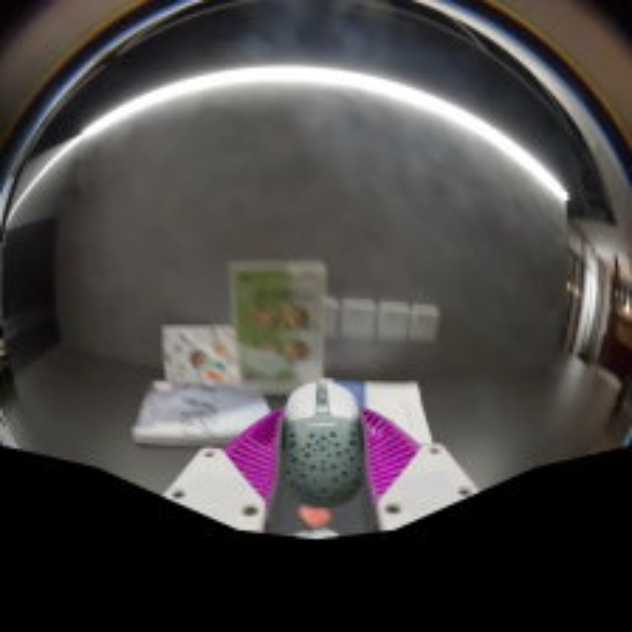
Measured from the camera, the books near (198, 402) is 499 mm away.
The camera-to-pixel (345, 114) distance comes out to 528 mm.
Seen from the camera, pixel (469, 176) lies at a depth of 590 mm.
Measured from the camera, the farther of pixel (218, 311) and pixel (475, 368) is pixel (475, 368).
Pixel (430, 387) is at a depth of 670 mm.
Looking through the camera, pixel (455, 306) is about 676 mm away.
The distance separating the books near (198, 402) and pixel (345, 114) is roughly 857 mm.
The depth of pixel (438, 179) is 588 mm.
